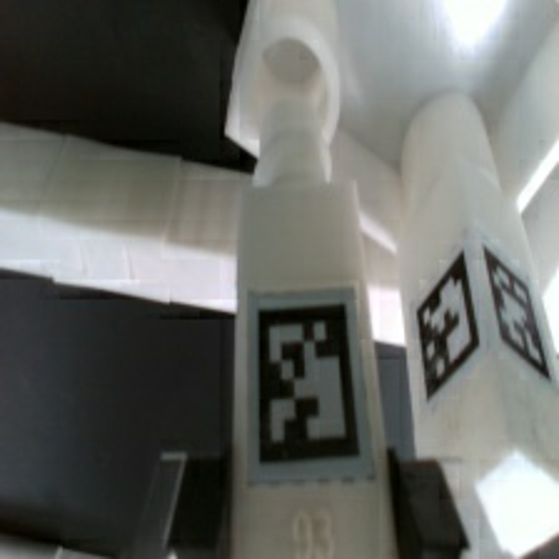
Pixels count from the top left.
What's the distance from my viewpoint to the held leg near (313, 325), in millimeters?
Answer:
Roughly 79 mm from the viewpoint.
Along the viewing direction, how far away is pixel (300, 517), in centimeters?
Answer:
Pixel (300, 517) sits about 6.7 cm away.
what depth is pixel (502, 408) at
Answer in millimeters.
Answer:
I'd say 98 mm.
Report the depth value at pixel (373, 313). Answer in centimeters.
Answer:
It's about 16.9 cm away.
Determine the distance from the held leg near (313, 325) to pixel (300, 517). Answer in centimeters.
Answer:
About 2.1 cm apart.
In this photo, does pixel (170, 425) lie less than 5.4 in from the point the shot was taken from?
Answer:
no
